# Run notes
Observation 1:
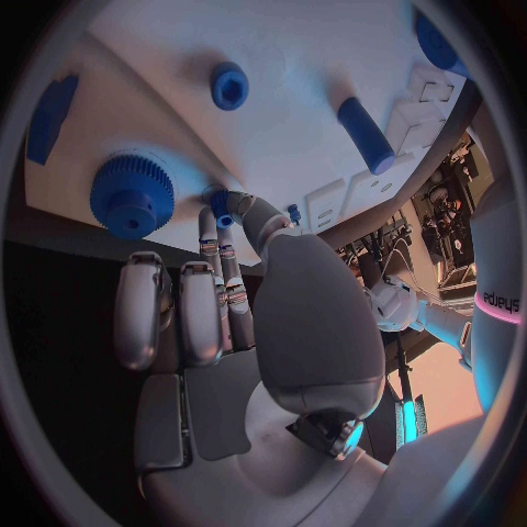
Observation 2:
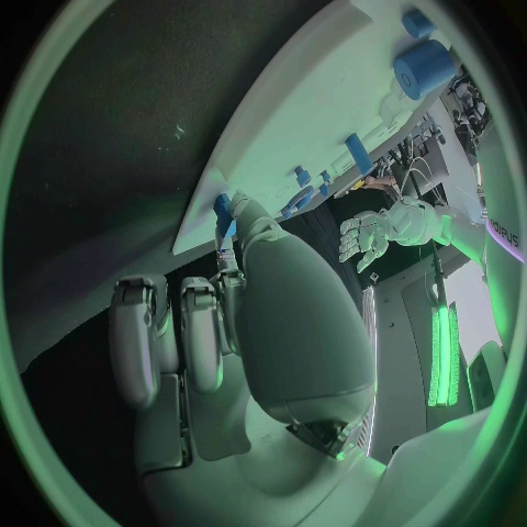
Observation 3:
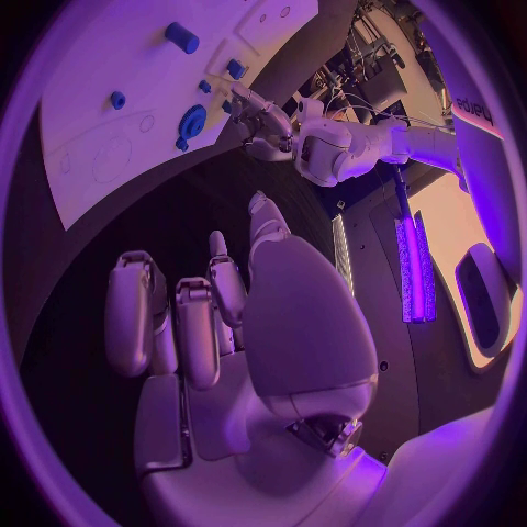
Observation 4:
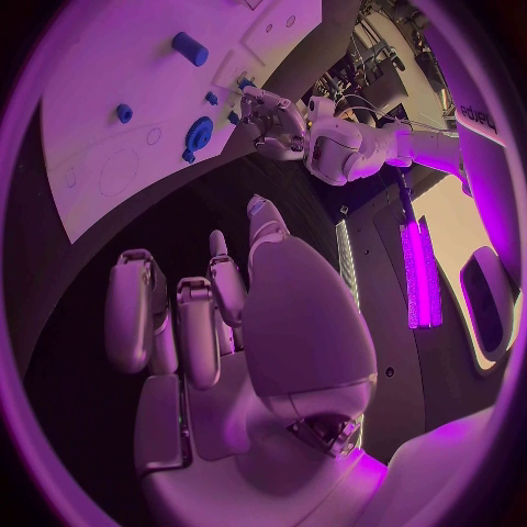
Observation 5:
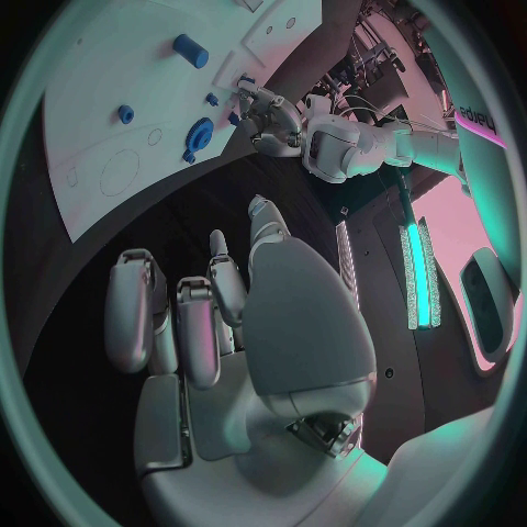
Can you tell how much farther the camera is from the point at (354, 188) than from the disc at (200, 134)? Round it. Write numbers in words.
Two hundred seven centimetres.
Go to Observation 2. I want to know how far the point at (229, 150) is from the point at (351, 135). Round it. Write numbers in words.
Thirteen centimetres.
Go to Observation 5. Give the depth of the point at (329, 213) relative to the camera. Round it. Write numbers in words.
Two hundred sixty-seven centimetres.
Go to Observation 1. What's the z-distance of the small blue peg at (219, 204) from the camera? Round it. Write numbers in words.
Twelve centimetres.
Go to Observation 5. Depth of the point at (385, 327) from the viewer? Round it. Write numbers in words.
One hundred eleven centimetres.
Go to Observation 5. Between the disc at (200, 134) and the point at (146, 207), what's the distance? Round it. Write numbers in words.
Eighteen centimetres.
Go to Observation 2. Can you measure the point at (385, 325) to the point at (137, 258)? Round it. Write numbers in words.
Two hundred forty-nine centimetres.
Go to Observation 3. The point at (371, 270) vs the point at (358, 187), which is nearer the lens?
The point at (371, 270).
